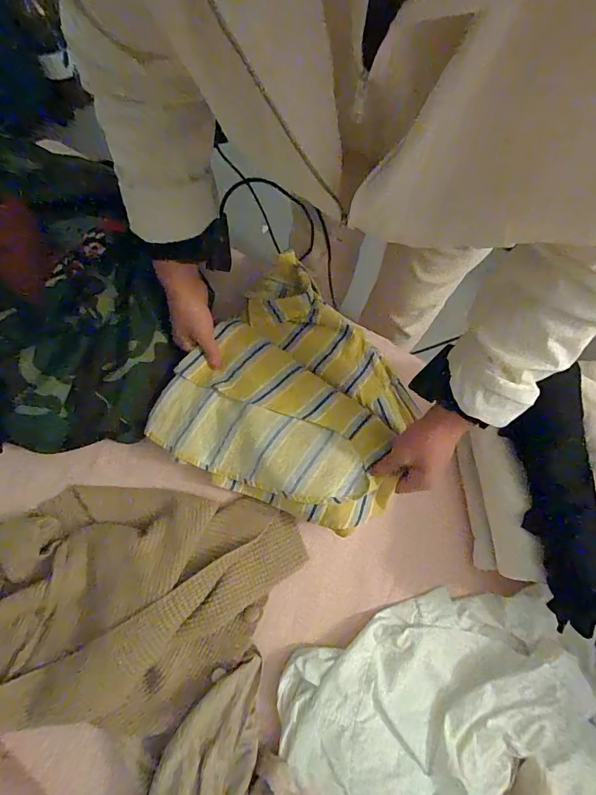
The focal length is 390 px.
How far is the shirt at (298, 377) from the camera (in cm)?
55.5
